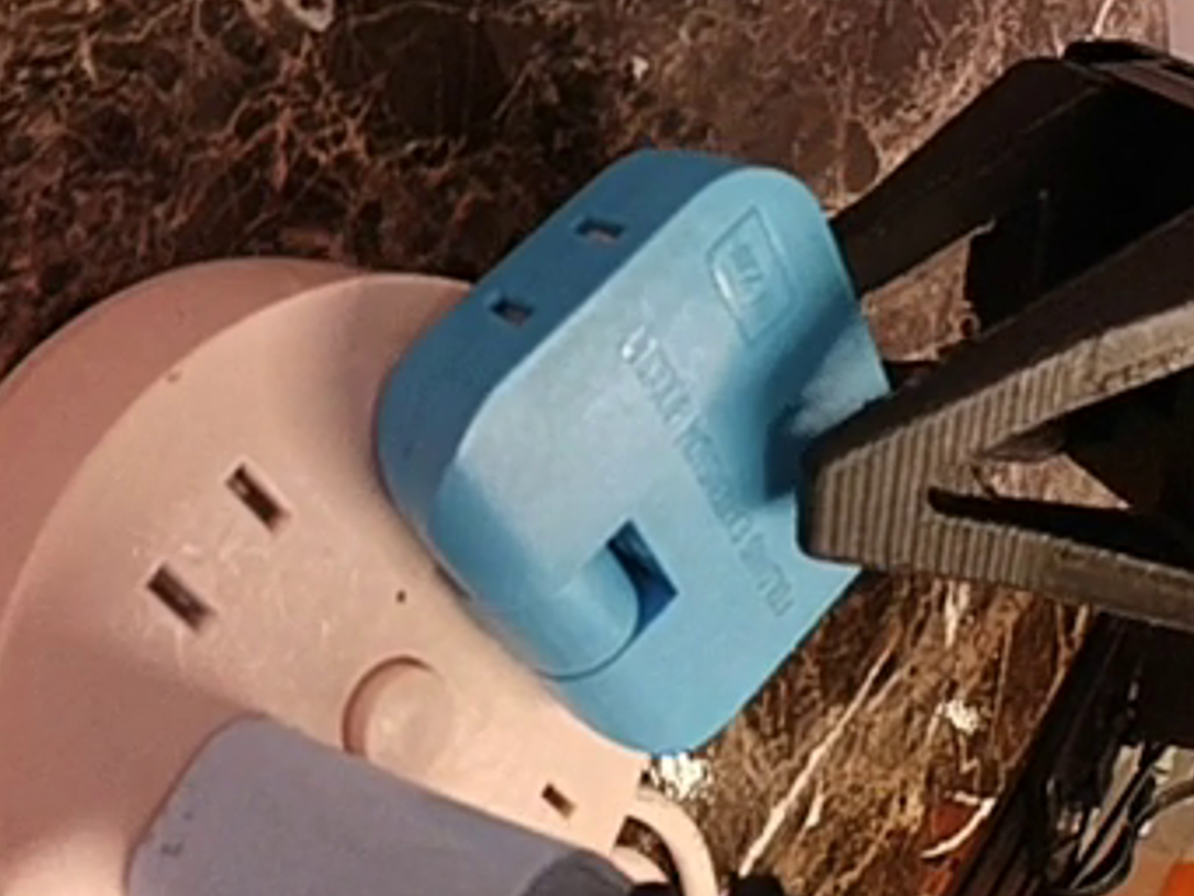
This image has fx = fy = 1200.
I'm trying to figure out the layout here. Is the round pink socket on the left or the right of the blue plug in the photo? left
Given a 3 cm finger opening, is the blue plug too wide? Reply YES or NO. YES
Which is it in the photo: is the round pink socket up or down from the blue plug? down
